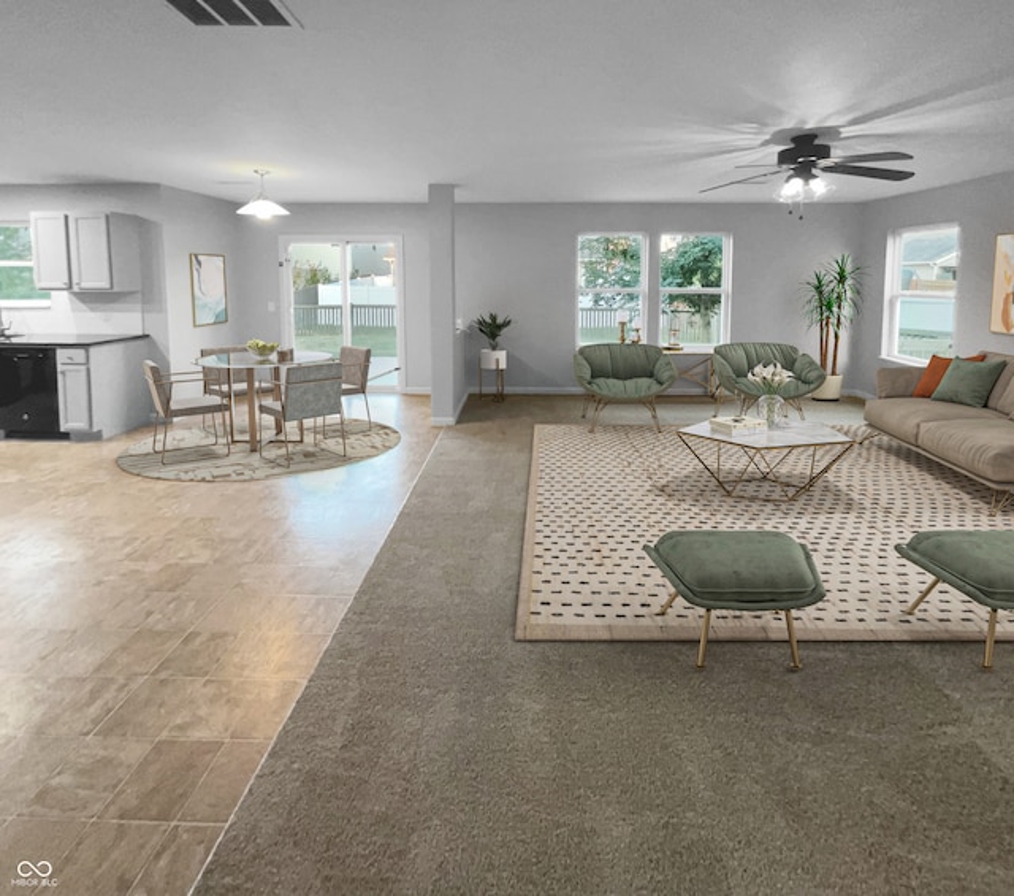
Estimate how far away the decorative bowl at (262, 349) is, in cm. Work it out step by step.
Edges: (246, 344), (276, 351)
Actual size ≈ 26.8 cm
Apparent size = √((276 − 246)² + (351 − 344)²) = 31 px
Focal length ≈ 910 px
Distance = focal length × actual size ÷ apparent size = 910 × 26.8 ÷ 31 = 786.7 cm
